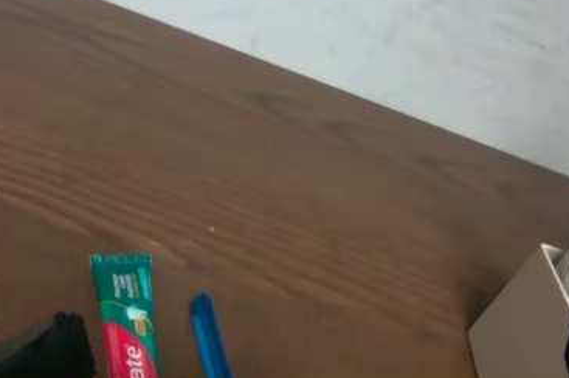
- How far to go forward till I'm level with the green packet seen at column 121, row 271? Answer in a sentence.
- The approach-axis offset between the TCP and the green packet is 15.5 cm.
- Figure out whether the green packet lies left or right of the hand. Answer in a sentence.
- The green packet is positioned to the gripper's left.
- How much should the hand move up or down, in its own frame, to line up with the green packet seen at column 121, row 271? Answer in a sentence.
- The TCP, moving up or down in the tool frame to center on the green packet seen at column 121, row 271, needs to go 11.0 cm down.
